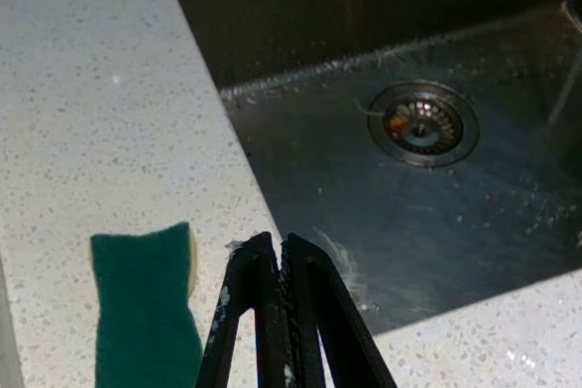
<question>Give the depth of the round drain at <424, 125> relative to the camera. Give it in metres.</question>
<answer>0.703 metres</answer>
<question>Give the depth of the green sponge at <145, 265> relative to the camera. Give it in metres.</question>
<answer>0.356 metres</answer>
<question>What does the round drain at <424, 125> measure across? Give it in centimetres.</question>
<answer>11.8 centimetres</answer>
